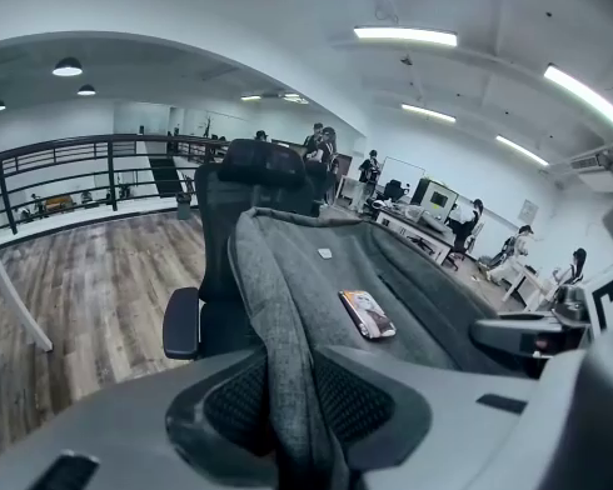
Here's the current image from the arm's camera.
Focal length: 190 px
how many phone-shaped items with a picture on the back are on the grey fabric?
There is one.
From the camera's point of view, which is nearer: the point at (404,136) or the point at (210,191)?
the point at (210,191)
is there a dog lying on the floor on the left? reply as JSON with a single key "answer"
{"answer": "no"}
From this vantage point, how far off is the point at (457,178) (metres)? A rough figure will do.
3.7 m
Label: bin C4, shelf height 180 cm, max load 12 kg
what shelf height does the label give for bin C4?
The label gives a shelf height of 180 cm.
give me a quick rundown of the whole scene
It's a wide-angle view of a bright, white-walled workspace on an upper level, with a dark railing along the left. A black office chair and a large piece of grey fabric, possibly a bag, are up close, with a small phone-like item on the fabric. Several people are around desks and equipment in the background.
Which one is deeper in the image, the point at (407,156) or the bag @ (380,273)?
the point at (407,156)
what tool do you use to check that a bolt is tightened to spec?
A torque wrench
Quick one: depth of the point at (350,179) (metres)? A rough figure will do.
4.7 m
